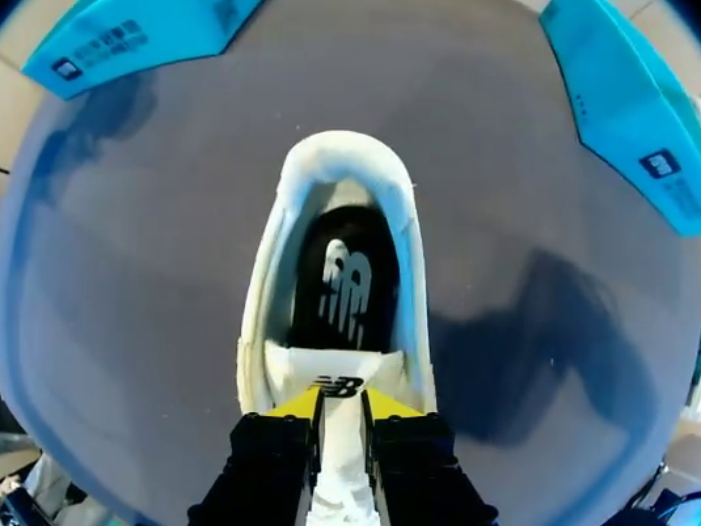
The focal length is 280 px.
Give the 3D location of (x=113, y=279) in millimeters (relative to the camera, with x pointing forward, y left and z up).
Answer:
(189, 223, -9)

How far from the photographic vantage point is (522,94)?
0.217 m

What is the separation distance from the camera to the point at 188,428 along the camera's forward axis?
180 mm

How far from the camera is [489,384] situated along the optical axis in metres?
0.191

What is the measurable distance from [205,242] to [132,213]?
3.65 inches

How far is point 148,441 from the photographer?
0.175 metres

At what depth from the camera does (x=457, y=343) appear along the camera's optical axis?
193mm

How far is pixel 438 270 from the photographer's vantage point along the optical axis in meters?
0.197

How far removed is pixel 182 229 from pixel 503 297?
0.265m

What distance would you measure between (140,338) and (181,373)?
52 mm

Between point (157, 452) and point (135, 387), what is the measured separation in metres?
0.072

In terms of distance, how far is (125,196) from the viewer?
7.69 inches

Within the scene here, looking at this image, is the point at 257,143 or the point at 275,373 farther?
the point at 257,143

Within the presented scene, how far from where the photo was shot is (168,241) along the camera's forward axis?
0.193 metres

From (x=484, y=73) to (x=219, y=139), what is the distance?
0.270 metres

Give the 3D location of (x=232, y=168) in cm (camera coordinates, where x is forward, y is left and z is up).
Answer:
(19.9, 9.4, 7.8)

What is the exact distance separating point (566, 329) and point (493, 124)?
203 millimetres

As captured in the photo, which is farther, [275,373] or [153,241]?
[153,241]

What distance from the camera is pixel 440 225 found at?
0.656 feet

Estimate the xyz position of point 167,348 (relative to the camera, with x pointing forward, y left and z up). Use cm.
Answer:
(18.6, 15.4, -6.9)

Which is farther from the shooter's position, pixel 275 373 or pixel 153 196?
pixel 153 196
